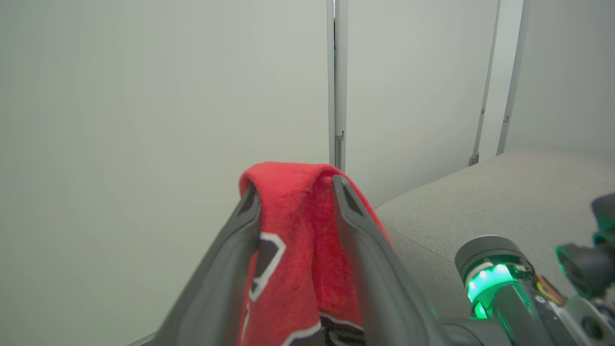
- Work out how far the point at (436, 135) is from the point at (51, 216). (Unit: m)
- About 1.374 metres apart.
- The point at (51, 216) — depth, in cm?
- About 43.6 centimetres.
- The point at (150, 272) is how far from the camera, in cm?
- Approximately 57.0 centimetres.
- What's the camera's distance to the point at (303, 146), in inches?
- The point at (303, 146) sits about 28.8 inches away.
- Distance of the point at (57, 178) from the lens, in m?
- That's 0.428 metres.
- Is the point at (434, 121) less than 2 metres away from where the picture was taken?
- yes
